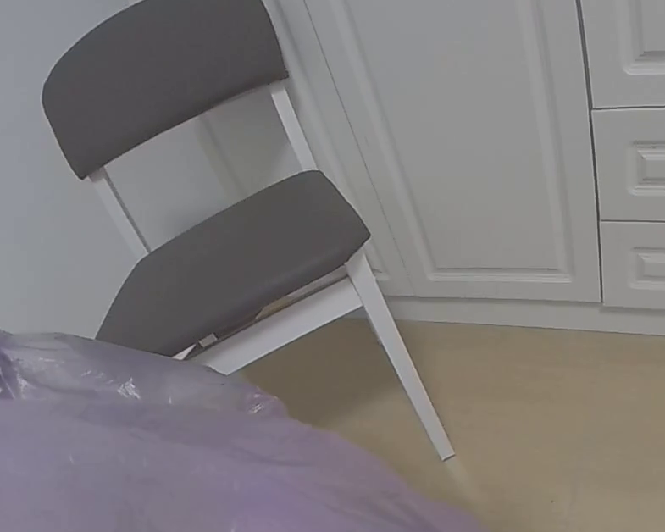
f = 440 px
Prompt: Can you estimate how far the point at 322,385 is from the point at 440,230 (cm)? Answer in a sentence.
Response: The distance of the point at 440,230 from the point at 322,385 is about 43.4 centimeters.

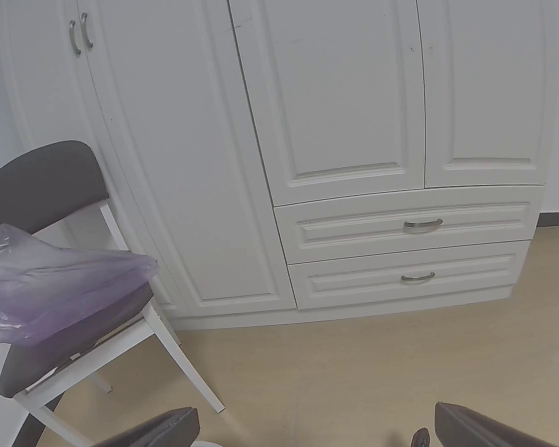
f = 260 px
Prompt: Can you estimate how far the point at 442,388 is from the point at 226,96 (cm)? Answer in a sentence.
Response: The distance of the point at 226,96 from the point at 442,388 is about 91.1 centimeters.

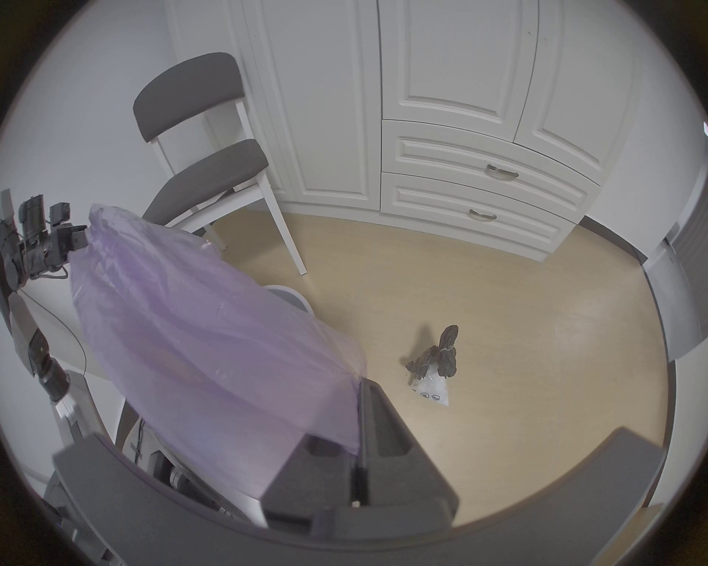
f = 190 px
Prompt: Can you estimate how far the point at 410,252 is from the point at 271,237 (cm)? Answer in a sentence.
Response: The distance of the point at 271,237 from the point at 410,252 is about 64.0 centimeters.

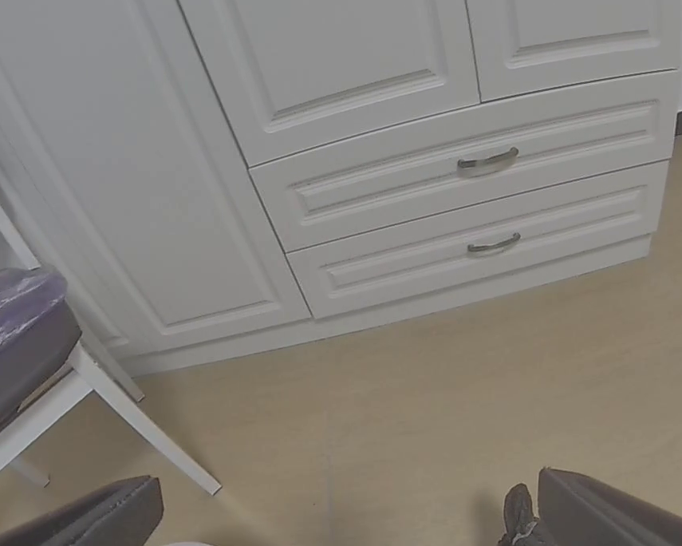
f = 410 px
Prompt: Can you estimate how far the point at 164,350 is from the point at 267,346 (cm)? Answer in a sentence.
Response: The distance of the point at 267,346 from the point at 164,350 is about 25.1 centimeters.

